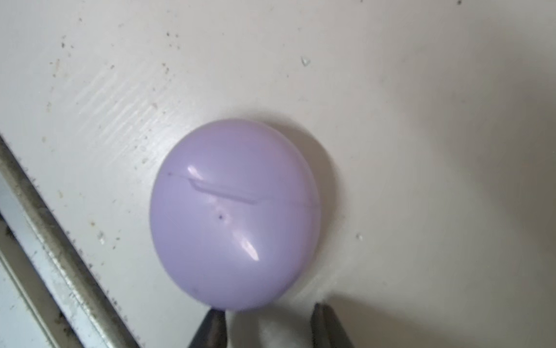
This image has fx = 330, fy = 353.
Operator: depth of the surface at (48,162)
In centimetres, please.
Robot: 12.0
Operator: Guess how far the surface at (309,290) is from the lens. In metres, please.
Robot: 0.101
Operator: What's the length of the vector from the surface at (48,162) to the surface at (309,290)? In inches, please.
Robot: 4.1
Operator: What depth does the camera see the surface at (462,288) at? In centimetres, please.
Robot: 9.5
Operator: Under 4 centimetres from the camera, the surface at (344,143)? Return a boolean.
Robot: false
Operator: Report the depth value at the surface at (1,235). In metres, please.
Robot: 0.122
